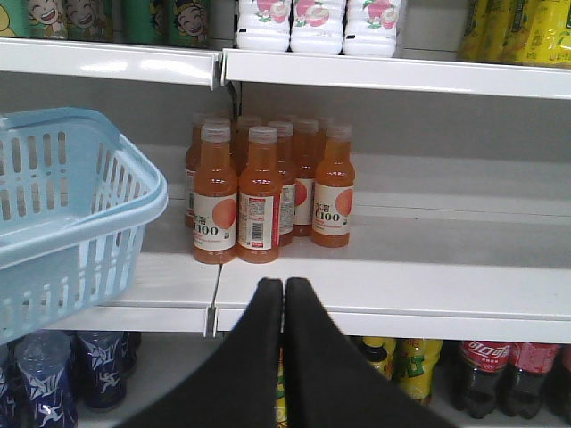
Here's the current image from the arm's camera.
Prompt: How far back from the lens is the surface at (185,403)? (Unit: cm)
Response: 6.3 centimeters

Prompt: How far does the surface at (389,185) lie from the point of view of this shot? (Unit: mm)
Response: 873 millimeters

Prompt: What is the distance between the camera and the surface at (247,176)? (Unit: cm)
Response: 62.6 centimeters

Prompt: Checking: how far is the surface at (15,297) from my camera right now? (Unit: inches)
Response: 15.9 inches

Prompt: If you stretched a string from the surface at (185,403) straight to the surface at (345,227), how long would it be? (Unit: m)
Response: 0.674 meters

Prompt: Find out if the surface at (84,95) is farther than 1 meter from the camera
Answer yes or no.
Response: No

